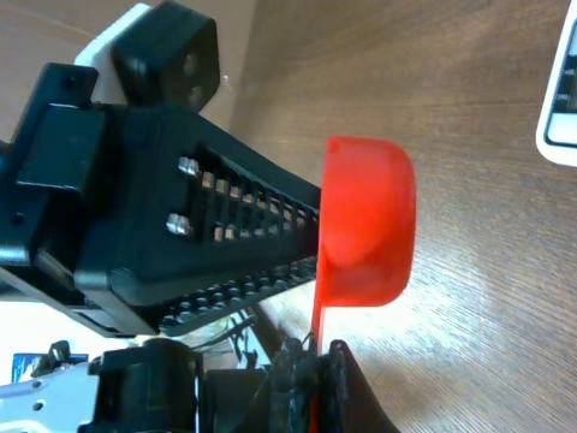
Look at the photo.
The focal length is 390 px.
closest between pixel (x=487, y=225) and pixel (x=340, y=116) = pixel (x=487, y=225)
pixel (x=327, y=71) depth (inches) = 17.4
distance camera to pixel (x=325, y=45) (inches) = 18.1
measured depth of pixel (x=323, y=359) (inches) = 3.2
viewer distance to pixel (x=467, y=271) (inches) = 8.6
